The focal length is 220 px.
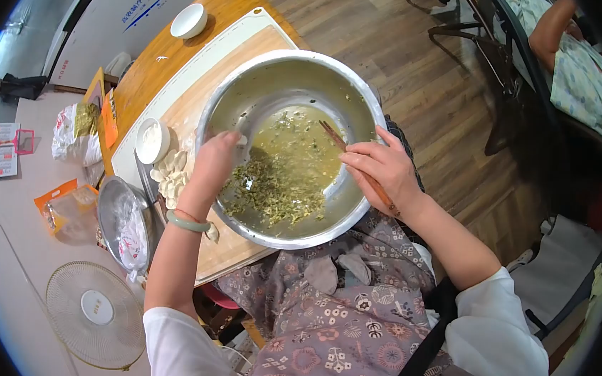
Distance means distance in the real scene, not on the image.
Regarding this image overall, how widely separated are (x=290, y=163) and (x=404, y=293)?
33.1cm

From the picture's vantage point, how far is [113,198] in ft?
1.842

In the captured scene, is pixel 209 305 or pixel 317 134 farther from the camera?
pixel 209 305

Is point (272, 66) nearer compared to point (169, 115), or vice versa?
point (272, 66)

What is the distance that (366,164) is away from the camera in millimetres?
258

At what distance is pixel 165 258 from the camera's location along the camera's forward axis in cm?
24.7

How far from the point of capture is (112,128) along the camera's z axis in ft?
2.040

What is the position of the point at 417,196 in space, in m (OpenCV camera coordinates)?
(0.157, 0.011, 0.266)

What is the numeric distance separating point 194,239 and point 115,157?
694mm

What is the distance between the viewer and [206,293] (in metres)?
0.881

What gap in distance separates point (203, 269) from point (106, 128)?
751 mm

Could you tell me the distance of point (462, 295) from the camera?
22.0 cm

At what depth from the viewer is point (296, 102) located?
446mm

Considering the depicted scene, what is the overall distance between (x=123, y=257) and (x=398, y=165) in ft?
2.457

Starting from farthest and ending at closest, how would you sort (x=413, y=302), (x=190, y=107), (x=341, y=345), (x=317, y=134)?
(x=190, y=107) → (x=317, y=134) → (x=413, y=302) → (x=341, y=345)

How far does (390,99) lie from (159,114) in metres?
0.942

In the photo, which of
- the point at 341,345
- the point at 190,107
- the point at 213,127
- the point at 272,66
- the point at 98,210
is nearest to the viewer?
the point at 341,345

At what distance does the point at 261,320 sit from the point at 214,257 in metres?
0.209

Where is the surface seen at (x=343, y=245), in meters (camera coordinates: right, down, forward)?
(0.089, 0.122, 0.445)

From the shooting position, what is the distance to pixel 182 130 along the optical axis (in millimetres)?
520

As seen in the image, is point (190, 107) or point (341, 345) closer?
point (341, 345)

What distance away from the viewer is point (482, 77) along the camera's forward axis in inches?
30.49

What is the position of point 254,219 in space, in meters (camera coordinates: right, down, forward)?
(-0.091, 0.061, 0.416)
